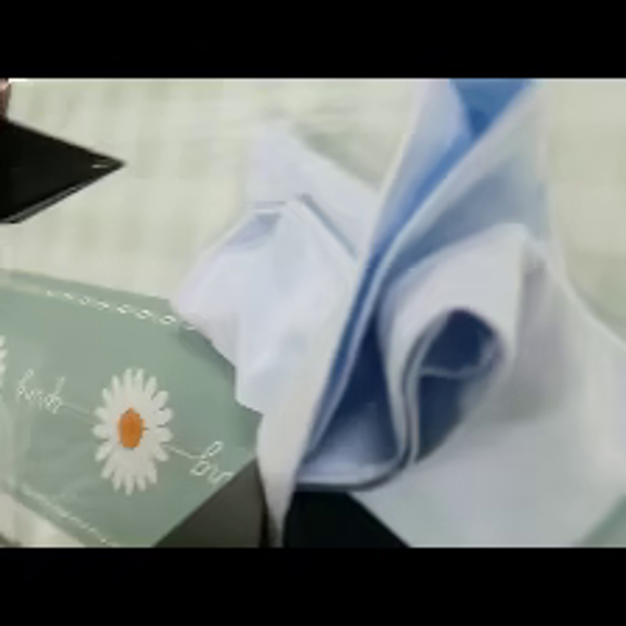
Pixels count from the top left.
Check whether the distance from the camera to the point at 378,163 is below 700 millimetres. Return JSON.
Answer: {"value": true}
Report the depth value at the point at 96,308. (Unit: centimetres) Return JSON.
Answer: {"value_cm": 70.0}
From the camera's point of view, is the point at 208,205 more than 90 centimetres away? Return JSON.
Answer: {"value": false}
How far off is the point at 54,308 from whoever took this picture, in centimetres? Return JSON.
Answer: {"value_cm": 75.3}
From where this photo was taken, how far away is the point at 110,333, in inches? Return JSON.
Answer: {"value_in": 26.7}
